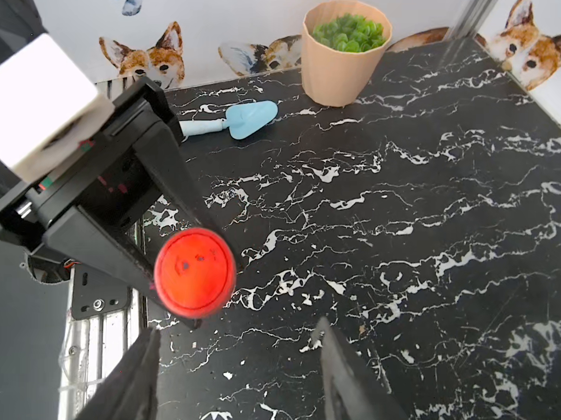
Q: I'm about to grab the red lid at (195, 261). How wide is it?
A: ~3.3cm
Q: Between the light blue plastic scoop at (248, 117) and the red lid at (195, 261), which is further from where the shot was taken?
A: the light blue plastic scoop
